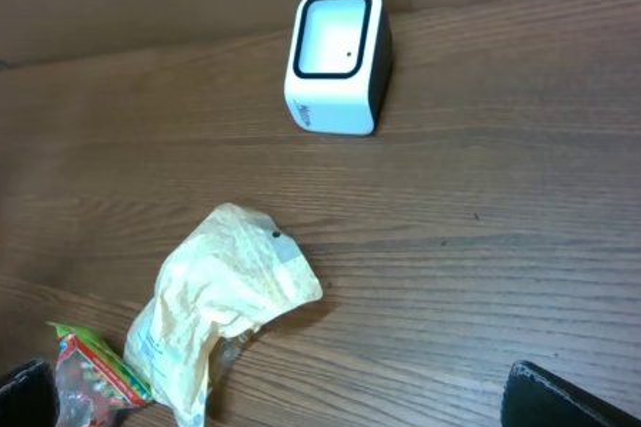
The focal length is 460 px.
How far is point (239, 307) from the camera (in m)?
0.393
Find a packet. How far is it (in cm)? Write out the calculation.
Location: (234, 276)
Endpoints: (151, 389), (280, 234)
Span in the image = √((280 - 151)² + (389 - 234)²) = 202 px
True span ≈ 18.2 cm
Depth = focal length × true span / span in the image = 460 × 18.2 / 202 = 41.4 cm
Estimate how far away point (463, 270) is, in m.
0.380
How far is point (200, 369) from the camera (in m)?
0.395
